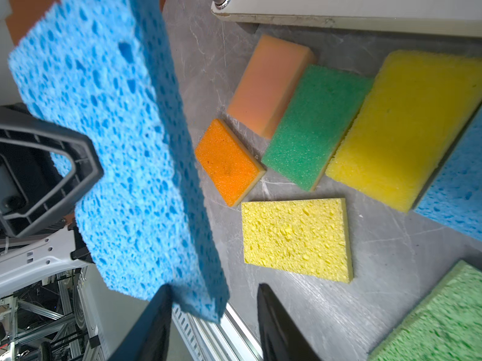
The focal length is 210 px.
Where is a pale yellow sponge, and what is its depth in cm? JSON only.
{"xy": [294, 232], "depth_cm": 23.2}
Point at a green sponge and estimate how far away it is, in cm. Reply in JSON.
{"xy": [331, 92], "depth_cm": 21.0}
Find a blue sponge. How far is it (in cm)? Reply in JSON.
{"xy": [91, 64], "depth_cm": 6.7}
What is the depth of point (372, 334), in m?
0.194
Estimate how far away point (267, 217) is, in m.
0.256
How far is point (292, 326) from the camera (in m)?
0.068
